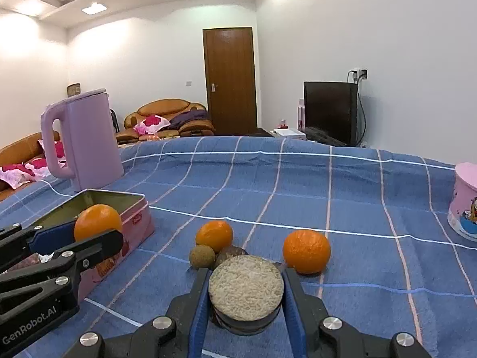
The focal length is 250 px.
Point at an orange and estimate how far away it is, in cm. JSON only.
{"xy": [305, 249], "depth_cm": 21.9}
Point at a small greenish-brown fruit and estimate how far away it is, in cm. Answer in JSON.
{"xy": [202, 256], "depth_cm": 23.6}
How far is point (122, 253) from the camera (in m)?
0.258
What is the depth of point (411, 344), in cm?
5.8
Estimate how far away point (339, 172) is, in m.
0.387
